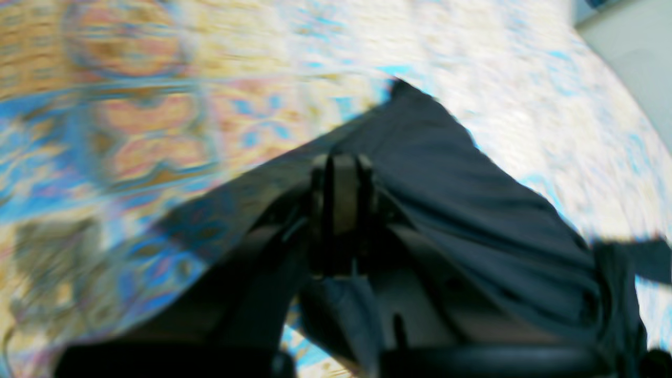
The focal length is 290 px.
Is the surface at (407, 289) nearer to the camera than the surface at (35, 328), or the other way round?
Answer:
The surface at (407, 289)
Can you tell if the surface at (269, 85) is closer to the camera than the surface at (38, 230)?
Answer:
No
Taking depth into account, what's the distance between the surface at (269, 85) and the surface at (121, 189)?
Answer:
15 cm
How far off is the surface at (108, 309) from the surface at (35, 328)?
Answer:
4 cm
